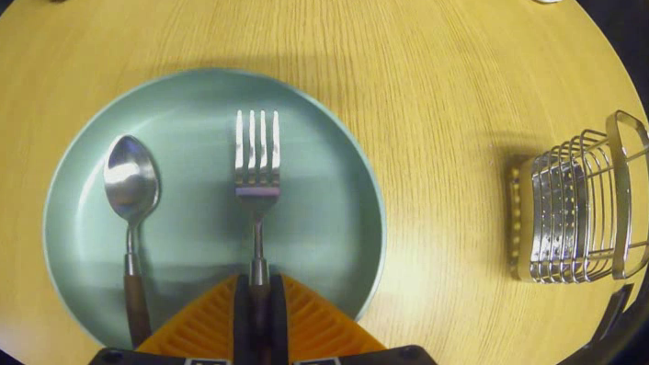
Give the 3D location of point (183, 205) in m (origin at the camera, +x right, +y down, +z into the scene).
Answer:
(-0.083, 0.017, 0.165)

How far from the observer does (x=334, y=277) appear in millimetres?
158

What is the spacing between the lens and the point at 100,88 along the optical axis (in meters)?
0.190

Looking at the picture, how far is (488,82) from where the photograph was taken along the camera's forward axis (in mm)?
213

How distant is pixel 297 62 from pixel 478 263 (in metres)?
0.203

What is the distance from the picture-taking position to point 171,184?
0.167m

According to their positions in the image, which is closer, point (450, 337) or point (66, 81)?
point (450, 337)

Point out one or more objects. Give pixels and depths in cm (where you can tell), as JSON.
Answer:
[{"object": "plate", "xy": [330, 225], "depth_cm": 16.6}, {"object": "spoon", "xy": [130, 207], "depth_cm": 15.4}, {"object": "fork", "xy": [257, 188], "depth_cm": 16.7}, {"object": "round wooden table", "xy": [404, 60], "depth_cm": 21.4}, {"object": "holder", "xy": [587, 207]}]

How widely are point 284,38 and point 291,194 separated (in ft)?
0.477

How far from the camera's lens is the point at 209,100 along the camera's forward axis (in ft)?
0.581

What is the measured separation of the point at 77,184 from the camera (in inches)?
5.88

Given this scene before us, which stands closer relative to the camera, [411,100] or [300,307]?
[300,307]

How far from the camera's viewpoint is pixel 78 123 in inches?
7.06

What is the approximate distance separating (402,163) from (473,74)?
11.9 cm

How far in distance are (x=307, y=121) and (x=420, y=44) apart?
0.455 ft

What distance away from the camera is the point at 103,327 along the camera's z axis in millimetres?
124

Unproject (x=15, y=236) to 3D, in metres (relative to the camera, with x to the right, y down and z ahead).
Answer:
(-0.252, 0.061, 0.147)

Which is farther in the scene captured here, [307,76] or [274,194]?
[307,76]
